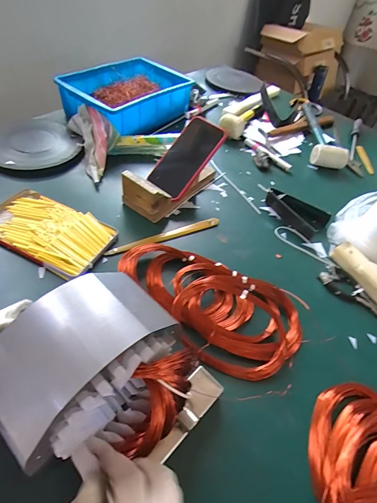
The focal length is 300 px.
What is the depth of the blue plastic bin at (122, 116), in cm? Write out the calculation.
Edges: (63, 111), (194, 83)
Physical size parallel to the image plane ≈ 33.9 cm
Size in the image = √((194 - 63)² + (111 - 83)²) = 134 px
Distance from the camera = focal length × physical size / size in the image = 300 × 33.9 / 134 = 75.9 cm
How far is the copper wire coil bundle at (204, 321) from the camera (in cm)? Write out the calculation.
Edges: (117, 268), (301, 344)
Physical size parallel to the image plane ≈ 29.2 cm
Size in the image = √((301 - 117)² + (344 - 268)²) = 199 px
Distance from the camera = focal length × physical size / size in the image = 300 × 29.2 / 199 = 44.0 cm
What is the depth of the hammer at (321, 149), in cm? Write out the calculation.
Edges: (301, 107), (347, 162)
Physical size parallel to the image plane ≈ 19.5 cm
Size in the image = √((347 - 301)² + (162 - 107)²) = 72 px
Distance from the camera = focal length × physical size / size in the image = 300 × 19.5 / 72 = 81.2 cm
